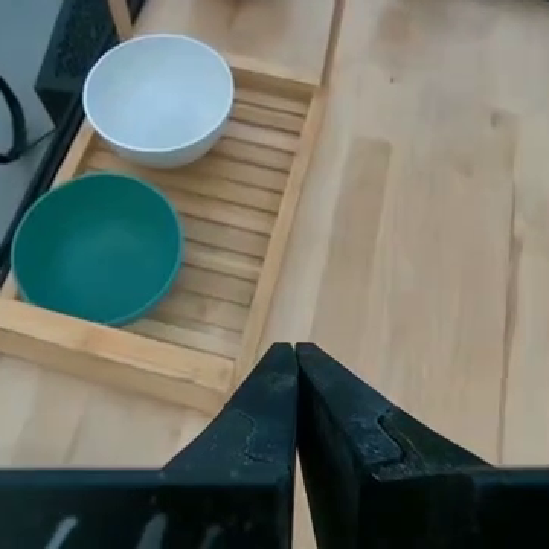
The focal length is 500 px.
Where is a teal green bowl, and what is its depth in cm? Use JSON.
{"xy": [96, 250], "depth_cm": 49.1}
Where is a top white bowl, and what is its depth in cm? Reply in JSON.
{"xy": [157, 93], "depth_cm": 53.3}
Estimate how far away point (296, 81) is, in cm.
56.8
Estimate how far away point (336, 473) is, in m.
0.074
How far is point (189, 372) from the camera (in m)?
0.301
